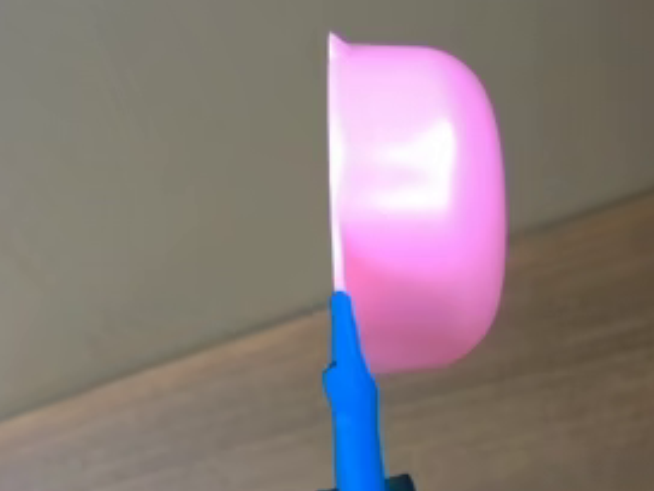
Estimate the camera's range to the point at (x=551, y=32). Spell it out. forty-eight centimetres
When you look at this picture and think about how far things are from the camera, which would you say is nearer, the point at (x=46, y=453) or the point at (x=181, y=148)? the point at (x=181, y=148)
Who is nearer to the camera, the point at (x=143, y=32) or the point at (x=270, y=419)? the point at (x=143, y=32)
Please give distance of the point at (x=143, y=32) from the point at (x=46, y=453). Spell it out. thirty-five centimetres
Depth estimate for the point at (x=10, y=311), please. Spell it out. fifty-eight centimetres
